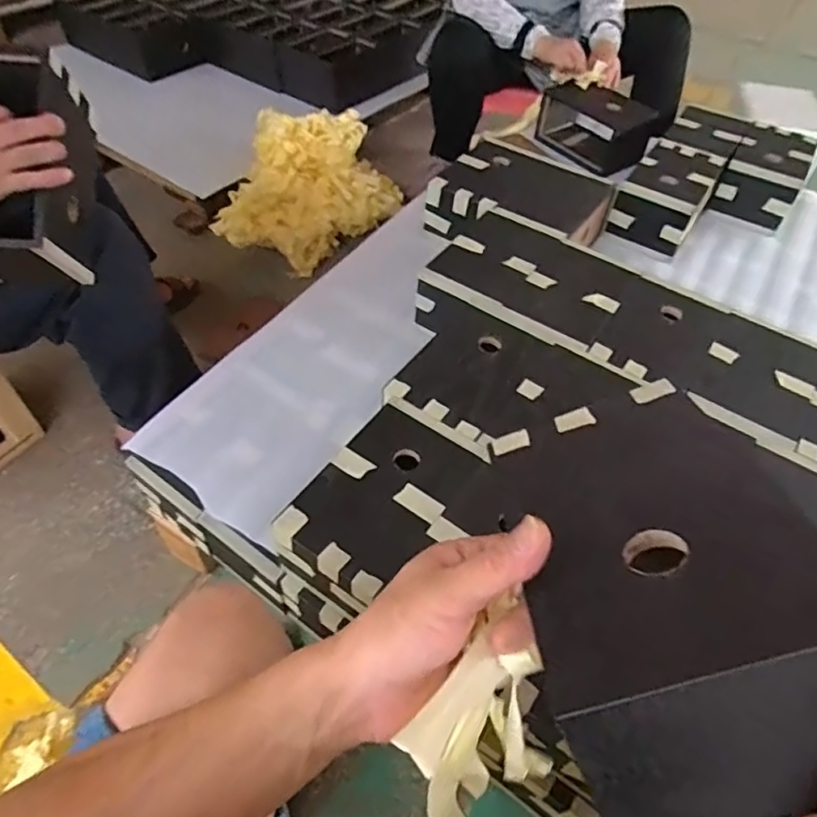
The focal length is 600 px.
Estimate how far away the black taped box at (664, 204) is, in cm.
116.8
